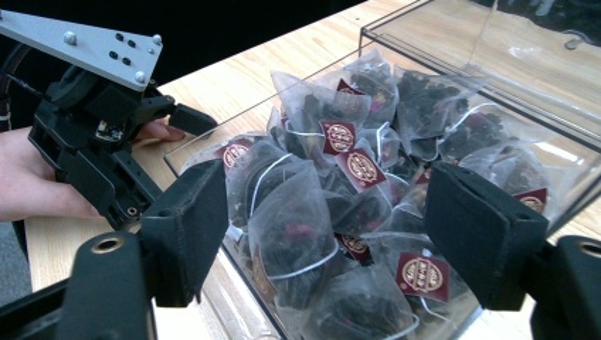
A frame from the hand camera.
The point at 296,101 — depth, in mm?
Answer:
approximately 160 millimeters
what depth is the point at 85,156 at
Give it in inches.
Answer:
approximately 7.3 inches
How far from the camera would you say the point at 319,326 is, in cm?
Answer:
approximately 11.5 centimeters
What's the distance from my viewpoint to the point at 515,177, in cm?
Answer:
approximately 13.7 centimeters
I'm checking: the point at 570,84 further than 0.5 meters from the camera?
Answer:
no
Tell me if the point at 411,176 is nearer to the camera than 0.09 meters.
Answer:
no
